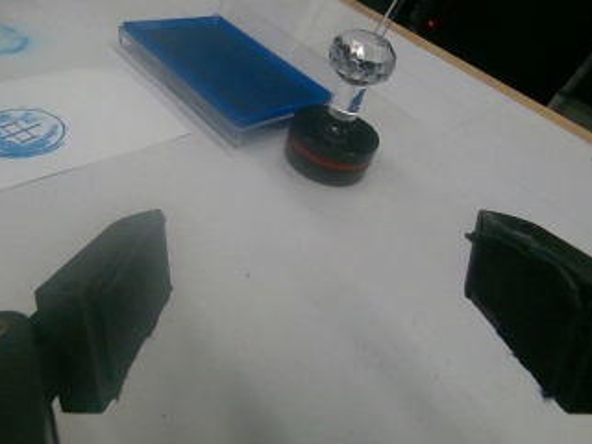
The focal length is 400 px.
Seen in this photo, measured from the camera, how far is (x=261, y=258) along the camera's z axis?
0.18m

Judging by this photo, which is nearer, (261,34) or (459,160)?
(459,160)

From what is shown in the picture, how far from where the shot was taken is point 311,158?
22.2cm

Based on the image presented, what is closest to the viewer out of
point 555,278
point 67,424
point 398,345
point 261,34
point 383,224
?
point 555,278

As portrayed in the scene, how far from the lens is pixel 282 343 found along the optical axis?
6.07 inches

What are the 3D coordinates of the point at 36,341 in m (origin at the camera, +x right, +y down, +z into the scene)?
(-0.039, 0.018, 0.059)

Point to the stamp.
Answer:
[333,139]

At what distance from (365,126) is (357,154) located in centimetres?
2.7

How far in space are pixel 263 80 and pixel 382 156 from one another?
0.310 ft

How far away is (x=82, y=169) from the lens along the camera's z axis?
190 millimetres

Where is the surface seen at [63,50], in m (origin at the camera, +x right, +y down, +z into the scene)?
(-0.154, -0.113, 0.261)

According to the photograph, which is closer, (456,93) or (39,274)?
(39,274)

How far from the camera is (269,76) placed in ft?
0.91

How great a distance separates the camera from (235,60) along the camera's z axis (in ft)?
0.93

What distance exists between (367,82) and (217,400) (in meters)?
0.16

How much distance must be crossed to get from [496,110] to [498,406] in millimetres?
302

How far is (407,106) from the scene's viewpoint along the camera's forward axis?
33.5 cm

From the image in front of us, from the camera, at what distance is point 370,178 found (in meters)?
0.25
